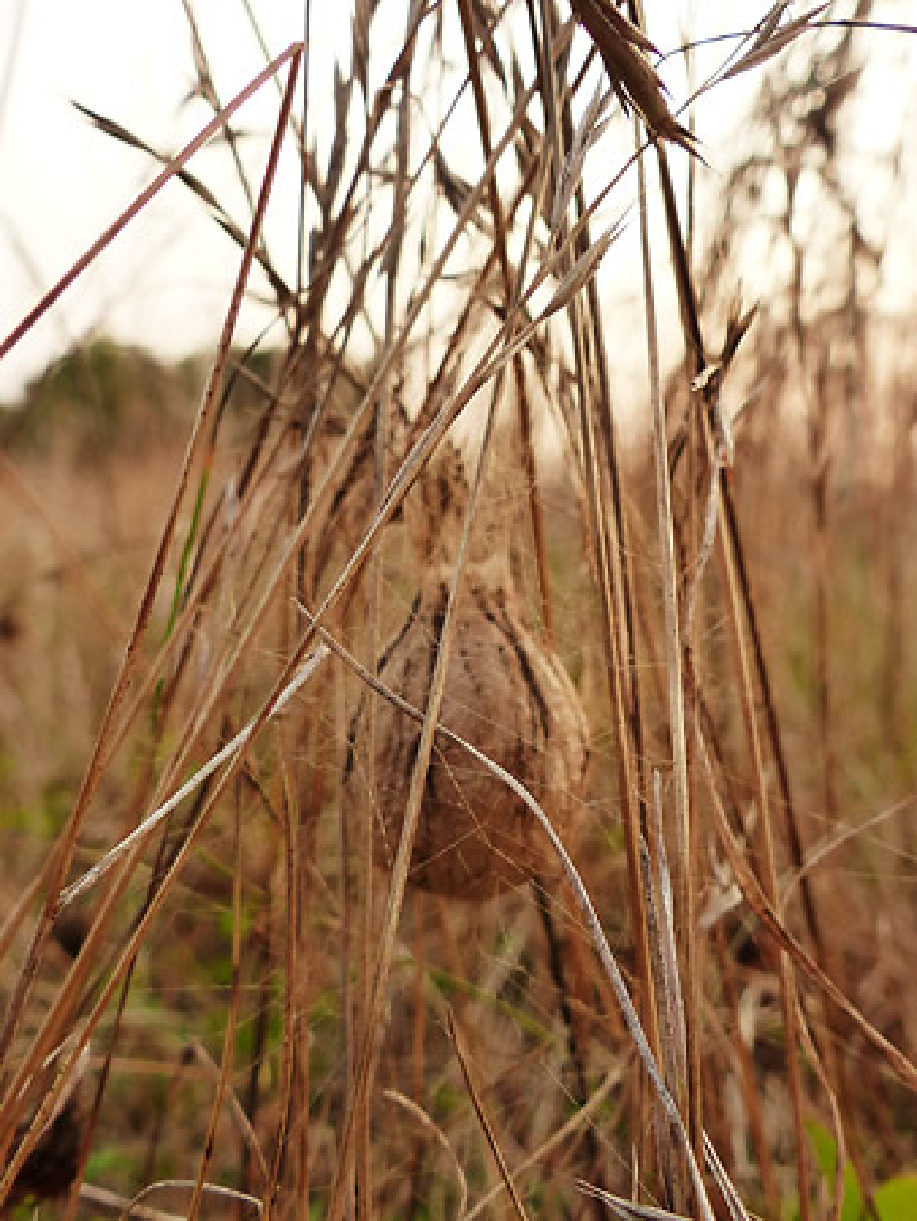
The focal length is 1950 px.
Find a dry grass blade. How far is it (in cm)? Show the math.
Position in the image: (193, 782)
Opposite edges: (61, 907), (326, 655)
Span in pixels = √((326 - 61)² + (907 - 655)²) = 366 px
Real span ≈ 3.2 cm
Depth = focal length · real span / span in pixels = 1950 · 3.2 / 366 = 17.0 cm
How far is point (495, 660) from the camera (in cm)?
19.1
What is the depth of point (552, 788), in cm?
18.9
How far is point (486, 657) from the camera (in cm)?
19.1
